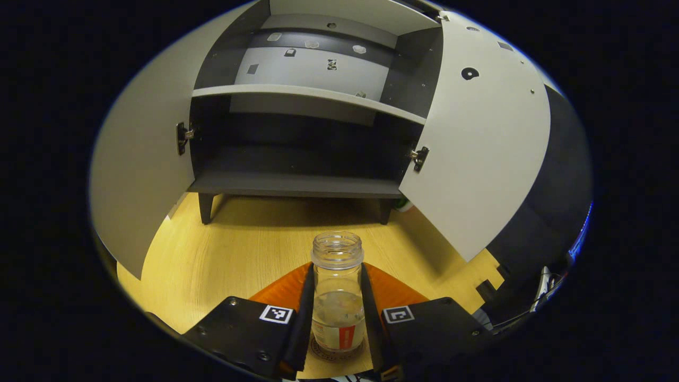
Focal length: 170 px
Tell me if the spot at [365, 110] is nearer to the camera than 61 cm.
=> Yes.
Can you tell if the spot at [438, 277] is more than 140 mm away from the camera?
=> Yes.
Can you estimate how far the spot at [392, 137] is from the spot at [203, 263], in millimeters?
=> 552 mm.
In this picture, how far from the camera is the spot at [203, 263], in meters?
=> 0.22 m.
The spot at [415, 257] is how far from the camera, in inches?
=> 14 in.
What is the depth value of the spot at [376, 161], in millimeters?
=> 489 mm.
